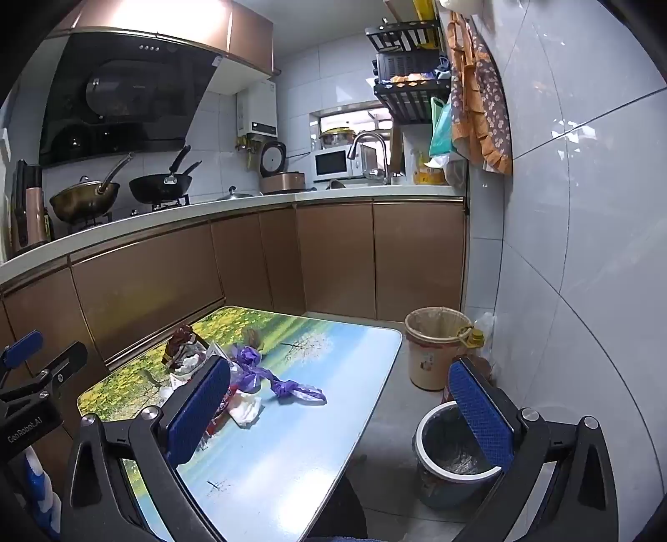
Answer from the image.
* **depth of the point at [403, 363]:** 115 centimetres
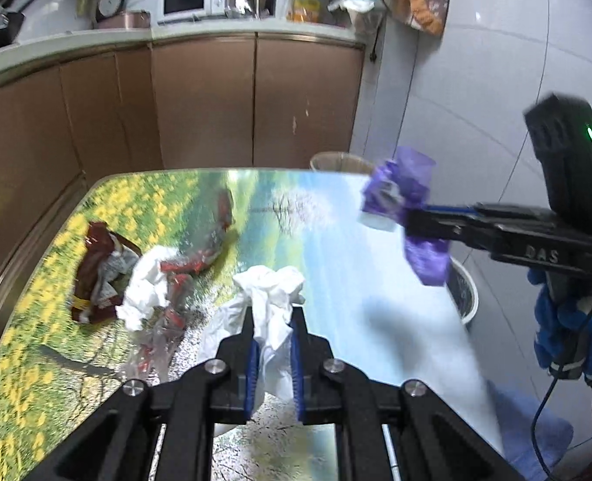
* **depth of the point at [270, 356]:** 10 centimetres
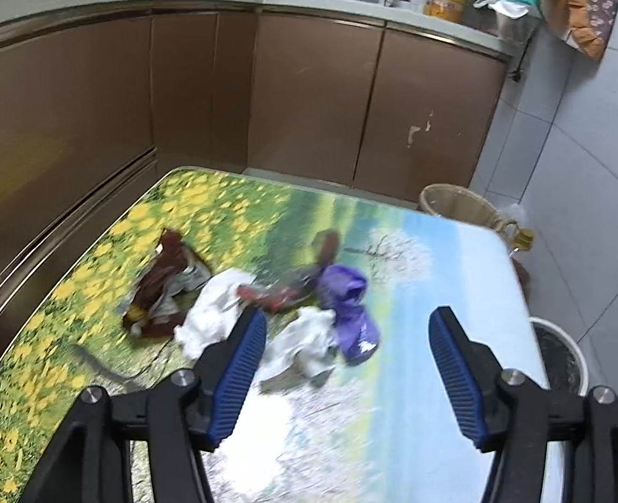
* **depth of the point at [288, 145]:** 124 centimetres
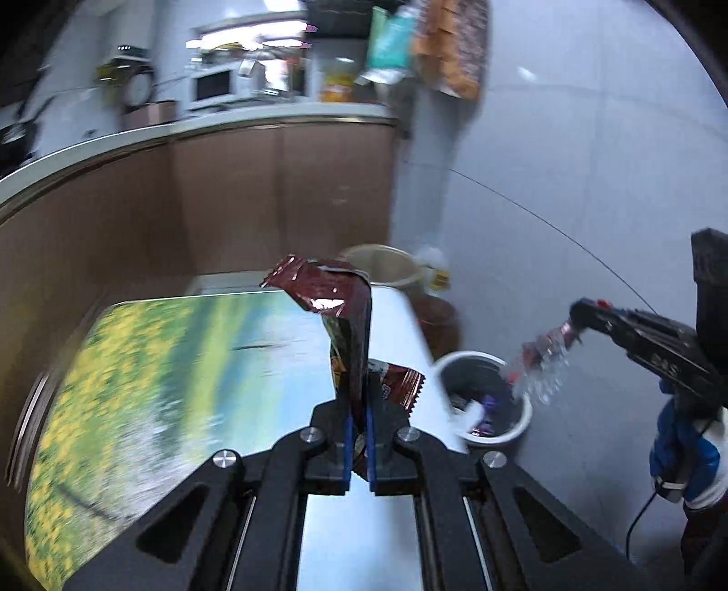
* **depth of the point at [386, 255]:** 102 centimetres
